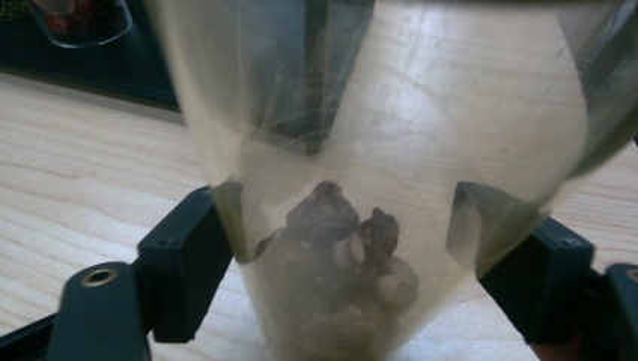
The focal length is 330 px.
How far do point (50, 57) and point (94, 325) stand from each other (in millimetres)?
275

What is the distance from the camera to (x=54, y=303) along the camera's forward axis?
141 millimetres

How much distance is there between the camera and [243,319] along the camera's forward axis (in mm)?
140

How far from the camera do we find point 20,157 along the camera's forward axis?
0.191 m

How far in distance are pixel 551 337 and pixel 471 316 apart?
0.080 m

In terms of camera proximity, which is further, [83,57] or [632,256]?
[83,57]

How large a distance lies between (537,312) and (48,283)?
0.611ft

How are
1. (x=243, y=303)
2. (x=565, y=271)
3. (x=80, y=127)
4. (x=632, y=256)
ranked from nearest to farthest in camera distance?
(x=565, y=271), (x=243, y=303), (x=632, y=256), (x=80, y=127)

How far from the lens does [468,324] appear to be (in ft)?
0.468

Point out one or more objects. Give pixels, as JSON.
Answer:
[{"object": "jar", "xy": [376, 173]}]

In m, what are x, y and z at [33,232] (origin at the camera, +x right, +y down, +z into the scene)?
(-0.141, 0.025, 0.161)

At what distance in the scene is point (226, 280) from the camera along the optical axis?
0.490 ft

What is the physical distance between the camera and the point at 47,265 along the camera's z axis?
15.1cm

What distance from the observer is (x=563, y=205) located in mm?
185

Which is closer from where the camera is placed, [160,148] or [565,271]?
[565,271]

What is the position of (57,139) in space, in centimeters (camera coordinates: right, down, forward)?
(-16.1, -2.6, 20.1)

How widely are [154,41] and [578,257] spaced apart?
294 mm

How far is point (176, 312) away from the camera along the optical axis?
0.225ft
